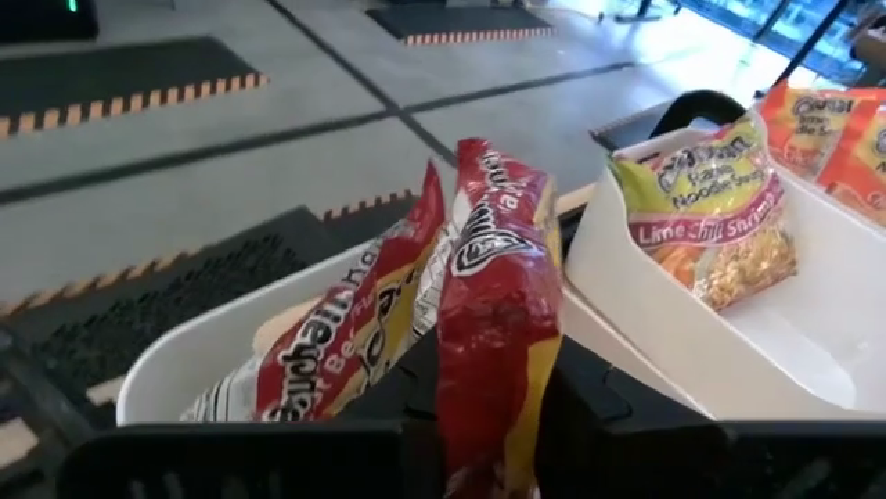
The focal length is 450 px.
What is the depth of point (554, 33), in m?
3.631
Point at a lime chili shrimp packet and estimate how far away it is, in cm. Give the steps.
Location: (702, 193)
Edge pixels: (686, 148), (736, 300)
Size in the image = √((736 - 686)² + (300 - 148)²) = 160 px
Real size ≈ 9.3 cm
Depth = focal length × real size / size in the image = 450 × 9.3 / 160 = 26.2 cm
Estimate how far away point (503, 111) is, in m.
2.461
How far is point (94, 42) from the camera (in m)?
2.029
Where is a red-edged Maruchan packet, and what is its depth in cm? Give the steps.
Location: (503, 293)
Edge pixels: (438, 317), (557, 319)
Size in the image = √((557 - 438)² + (319 - 317)²) = 119 px
Real size ≈ 1.8 cm
Depth = focal length × real size / size in the image = 450 × 1.8 / 119 = 6.8 cm
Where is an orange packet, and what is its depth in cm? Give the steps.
Location: (805, 112)
Edge pixels: (779, 82), (839, 133)
Size in the image = √((839 - 779)² + (133 - 82)²) = 79 px
Real size ≈ 6.4 cm
Depth = focal length × real size / size in the image = 450 × 6.4 / 79 = 36.5 cm
